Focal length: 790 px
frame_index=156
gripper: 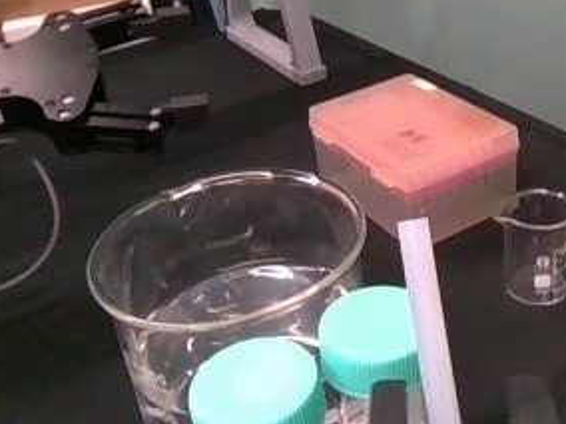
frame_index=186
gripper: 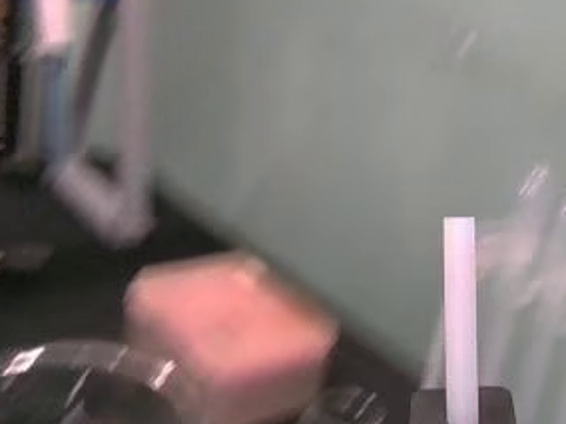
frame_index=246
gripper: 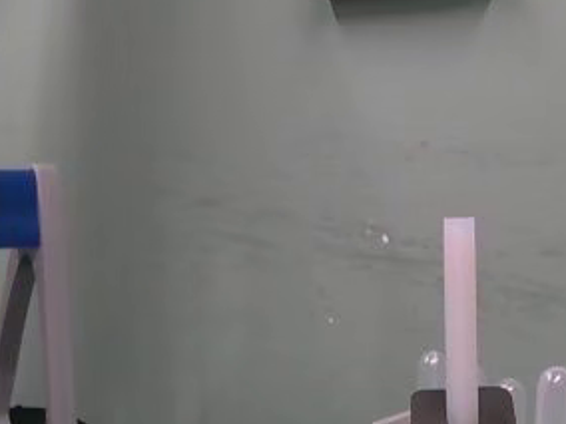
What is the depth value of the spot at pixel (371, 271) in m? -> approximately 0.947 metres
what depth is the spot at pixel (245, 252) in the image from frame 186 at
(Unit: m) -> approximately 0.736 metres
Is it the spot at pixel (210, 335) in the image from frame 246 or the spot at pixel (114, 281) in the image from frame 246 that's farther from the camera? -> the spot at pixel (114, 281) in the image from frame 246
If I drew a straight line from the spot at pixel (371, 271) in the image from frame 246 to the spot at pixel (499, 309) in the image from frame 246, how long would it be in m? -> approximately 0.186 metres
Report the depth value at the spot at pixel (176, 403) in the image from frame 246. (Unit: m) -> approximately 1.278 metres
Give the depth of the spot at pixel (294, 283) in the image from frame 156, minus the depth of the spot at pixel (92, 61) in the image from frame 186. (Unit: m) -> -0.454 metres
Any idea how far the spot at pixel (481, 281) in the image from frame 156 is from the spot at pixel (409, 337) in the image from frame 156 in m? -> approximately 0.223 metres
